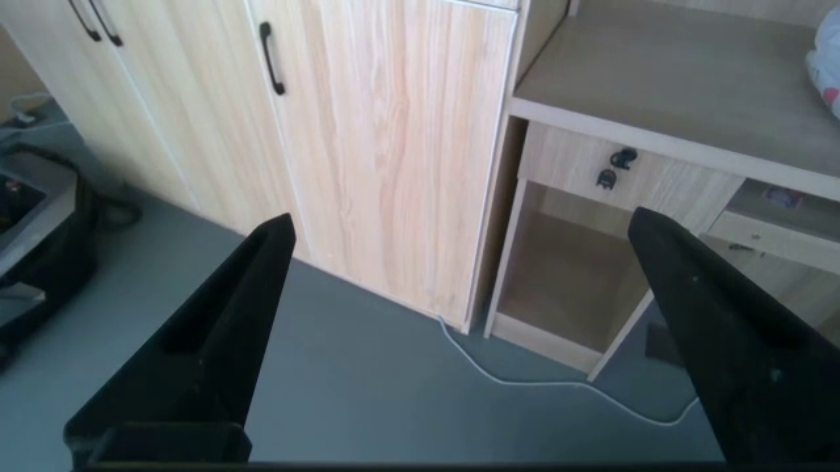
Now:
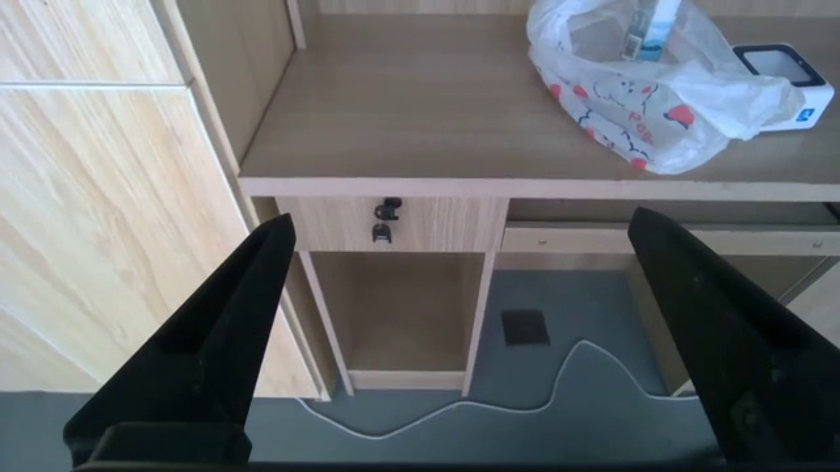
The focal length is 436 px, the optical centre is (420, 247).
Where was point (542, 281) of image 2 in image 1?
hidden
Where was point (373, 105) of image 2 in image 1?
[631, 72]
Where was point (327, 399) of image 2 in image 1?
[465, 331]
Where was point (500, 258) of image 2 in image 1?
hidden
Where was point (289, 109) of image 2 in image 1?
[557, 59]
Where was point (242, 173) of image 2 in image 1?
[515, 95]
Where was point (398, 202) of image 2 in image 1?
[633, 155]
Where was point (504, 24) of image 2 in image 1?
[778, 30]
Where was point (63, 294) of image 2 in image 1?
[329, 162]
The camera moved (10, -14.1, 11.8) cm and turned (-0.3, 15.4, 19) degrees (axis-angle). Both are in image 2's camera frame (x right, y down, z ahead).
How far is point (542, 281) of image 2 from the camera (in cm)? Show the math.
Same point in image 1: hidden, so can't triangulate
Depth ≈ 126.1 cm
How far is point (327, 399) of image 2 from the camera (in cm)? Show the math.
Same point in image 1: (465, 331)
Lens distortion: small
Without the rotation = (465, 331) rotated by (0.3, -15.4, -19) degrees = (374, 329)
Shift in y = 329 - 399 = -70 px
Pixels from centre = 329 - 247 = 82 px
Depth = (focal length · move down - pixels from centre · move ahead) / shift = (436 · (-14.1) - 82 · 11.8) / (-70) = (-6147.6 - 967.6) / (-70) = -7115.2 / (-70) = 101.6 cm
